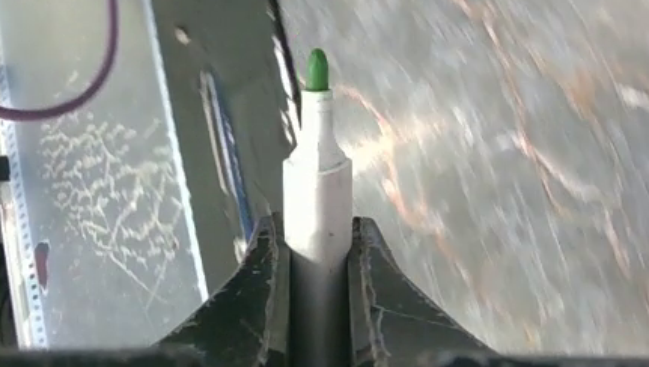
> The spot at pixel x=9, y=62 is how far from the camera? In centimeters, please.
It's 67.7cm away.
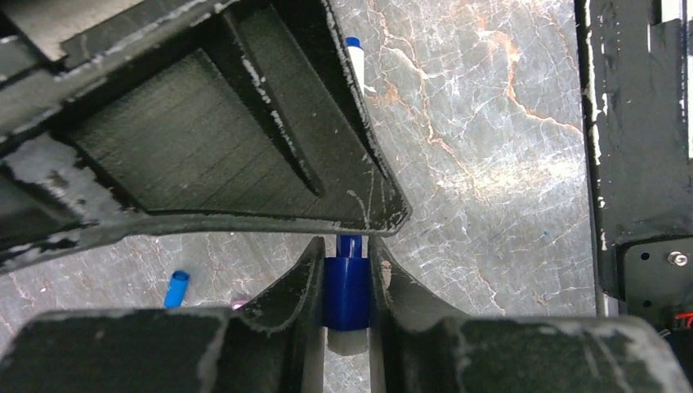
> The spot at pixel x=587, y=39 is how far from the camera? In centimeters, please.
It's 24.8cm away.
